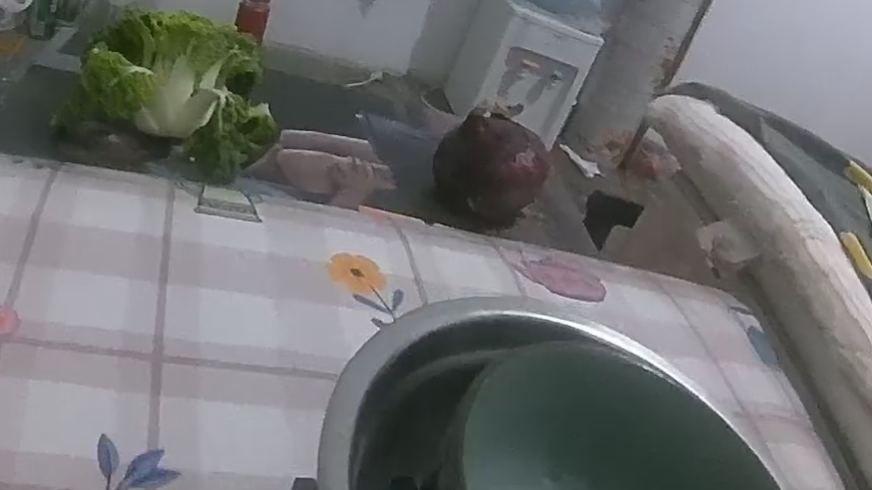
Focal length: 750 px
If we moved the dark green dish @ (573, 443) instead of the camera, which way sideways would it need to go to be horizontally centred in the photo?

left

For the dark green dish @ (573, 443) to reach the red onion, which vertical direction in the image does it need to move?

up

Is the dark green dish @ (573, 443) supposed to come closer to the camera or go farther from the camera to get to the red onion?

farther

Is the width of the red onion smaller than 0.2 m? Return a boolean.

true

